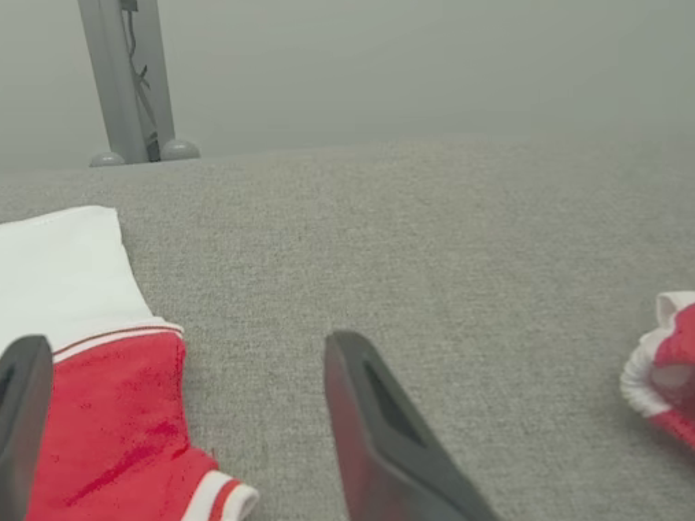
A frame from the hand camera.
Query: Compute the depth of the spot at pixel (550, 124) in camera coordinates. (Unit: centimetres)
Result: About 71.0 centimetres
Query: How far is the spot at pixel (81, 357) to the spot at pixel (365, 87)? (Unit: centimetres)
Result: About 51.4 centimetres
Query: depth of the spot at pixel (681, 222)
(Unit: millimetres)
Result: About 307 millimetres
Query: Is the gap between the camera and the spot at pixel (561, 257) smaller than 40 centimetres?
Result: Yep
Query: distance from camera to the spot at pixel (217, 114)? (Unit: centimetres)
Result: About 65.8 centimetres
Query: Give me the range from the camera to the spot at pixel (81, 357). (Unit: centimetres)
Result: About 19.7 centimetres
